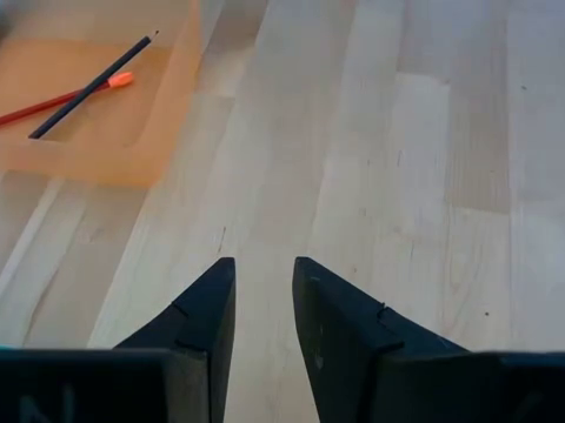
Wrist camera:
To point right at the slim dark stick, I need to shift 15.1 cm to the left and 4.1 cm up.
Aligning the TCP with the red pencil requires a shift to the left.
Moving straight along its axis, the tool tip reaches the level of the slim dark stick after 29.4 cm.
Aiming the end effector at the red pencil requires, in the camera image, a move up.
